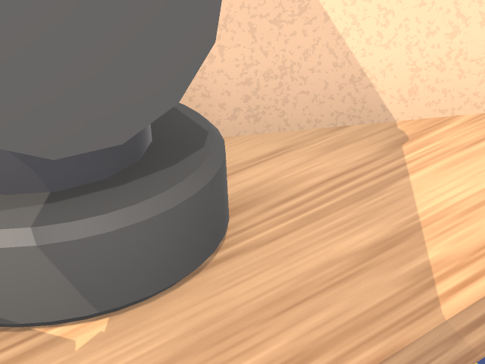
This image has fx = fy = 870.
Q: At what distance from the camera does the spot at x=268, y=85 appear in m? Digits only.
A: 0.391
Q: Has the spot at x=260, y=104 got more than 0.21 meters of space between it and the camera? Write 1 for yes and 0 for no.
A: 1
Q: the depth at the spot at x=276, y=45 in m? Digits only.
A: 0.383
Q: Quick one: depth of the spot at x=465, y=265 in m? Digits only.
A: 0.292
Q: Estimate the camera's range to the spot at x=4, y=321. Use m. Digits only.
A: 0.265
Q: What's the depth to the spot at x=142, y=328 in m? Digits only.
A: 0.268
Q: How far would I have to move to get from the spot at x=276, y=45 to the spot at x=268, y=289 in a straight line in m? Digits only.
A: 0.138
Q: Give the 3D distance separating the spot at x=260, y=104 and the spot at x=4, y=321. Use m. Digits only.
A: 0.171
